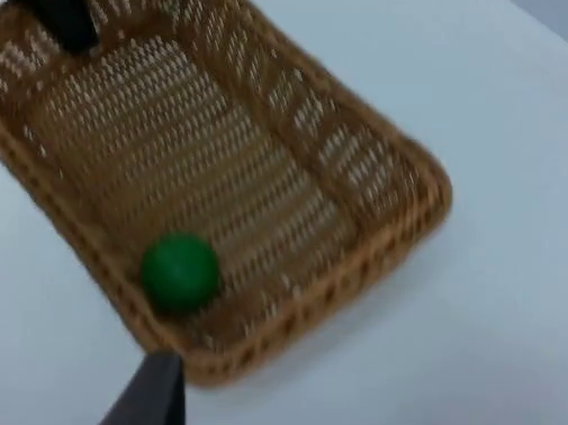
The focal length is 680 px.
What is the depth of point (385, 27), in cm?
72.8
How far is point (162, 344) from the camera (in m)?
0.385
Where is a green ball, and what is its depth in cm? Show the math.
Pixel: (180, 272)
Edge pixels: (181, 234), (181, 315)
Apparent size = 315 - 234 = 81 px
True size ≈ 5.5 cm
Depth = focal length * true size / apparent size = 680 * 5.5 / 81 = 46.2 cm
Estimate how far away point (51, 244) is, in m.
0.564
